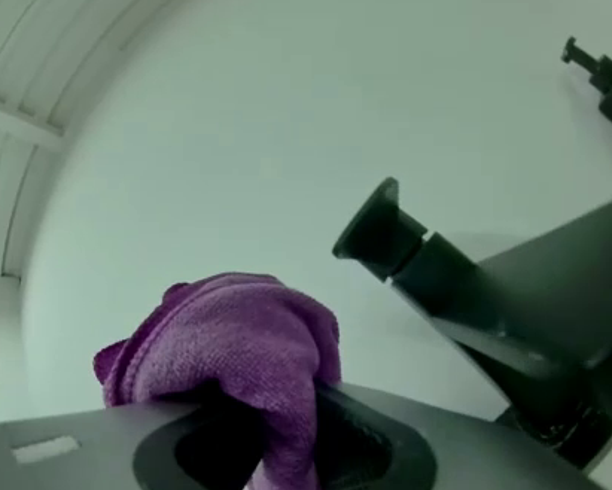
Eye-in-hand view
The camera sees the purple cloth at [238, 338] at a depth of 74 mm.
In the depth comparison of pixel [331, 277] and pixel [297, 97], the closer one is pixel [331, 277].
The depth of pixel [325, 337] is 100 mm.
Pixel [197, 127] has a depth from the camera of 343 mm.
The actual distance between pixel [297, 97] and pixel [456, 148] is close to 205 mm.
